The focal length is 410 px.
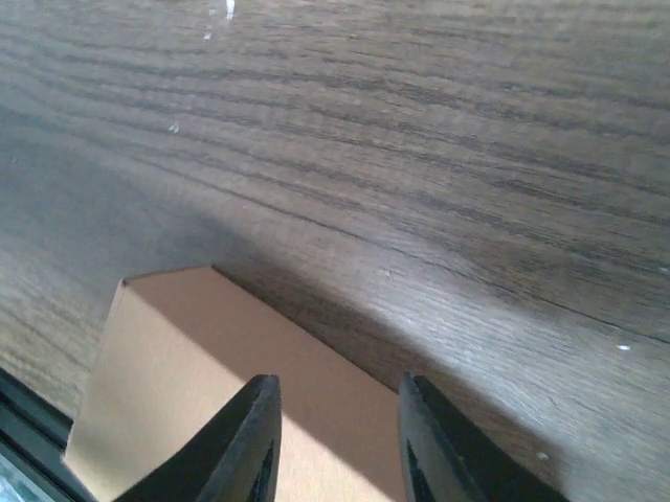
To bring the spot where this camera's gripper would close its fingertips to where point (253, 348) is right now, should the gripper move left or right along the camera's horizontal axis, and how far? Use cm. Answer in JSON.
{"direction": "left", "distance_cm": 3.2}

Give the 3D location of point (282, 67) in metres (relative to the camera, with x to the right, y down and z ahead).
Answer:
(-0.022, -0.081, 0.180)

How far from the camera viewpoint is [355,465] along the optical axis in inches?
4.91

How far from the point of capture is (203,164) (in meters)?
0.202

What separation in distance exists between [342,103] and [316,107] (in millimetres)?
12

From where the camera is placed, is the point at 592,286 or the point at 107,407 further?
the point at 107,407

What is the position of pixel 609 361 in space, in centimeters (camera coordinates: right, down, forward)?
(9.4, 3.7, 13.7)

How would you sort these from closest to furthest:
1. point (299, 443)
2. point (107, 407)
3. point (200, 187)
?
point (299, 443), point (107, 407), point (200, 187)

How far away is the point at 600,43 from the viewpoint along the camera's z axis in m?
0.130

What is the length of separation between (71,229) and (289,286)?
158 mm

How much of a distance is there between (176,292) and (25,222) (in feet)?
0.587

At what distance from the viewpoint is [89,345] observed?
0.831 feet

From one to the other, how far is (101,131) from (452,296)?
0.696ft

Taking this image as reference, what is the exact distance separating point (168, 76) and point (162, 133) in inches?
1.12

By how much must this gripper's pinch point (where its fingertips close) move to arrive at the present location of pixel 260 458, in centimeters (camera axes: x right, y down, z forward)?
(-1.2, -0.4, -3.6)

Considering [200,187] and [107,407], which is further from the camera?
[200,187]

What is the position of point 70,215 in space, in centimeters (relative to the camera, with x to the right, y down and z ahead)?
(-16.2, -2.2, 25.0)

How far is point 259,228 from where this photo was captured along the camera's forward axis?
0.192 meters

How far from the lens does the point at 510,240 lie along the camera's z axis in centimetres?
14.7

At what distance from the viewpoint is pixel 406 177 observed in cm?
16.1

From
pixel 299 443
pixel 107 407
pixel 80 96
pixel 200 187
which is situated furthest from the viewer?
pixel 80 96

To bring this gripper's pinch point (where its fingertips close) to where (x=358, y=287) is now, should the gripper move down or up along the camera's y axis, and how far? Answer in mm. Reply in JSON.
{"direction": "up", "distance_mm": 19}

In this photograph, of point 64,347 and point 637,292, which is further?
point 64,347

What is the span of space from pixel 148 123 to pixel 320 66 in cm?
10.4

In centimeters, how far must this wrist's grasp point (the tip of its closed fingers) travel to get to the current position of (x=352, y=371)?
7.7

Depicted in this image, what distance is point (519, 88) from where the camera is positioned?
0.463 ft

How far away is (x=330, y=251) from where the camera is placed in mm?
177
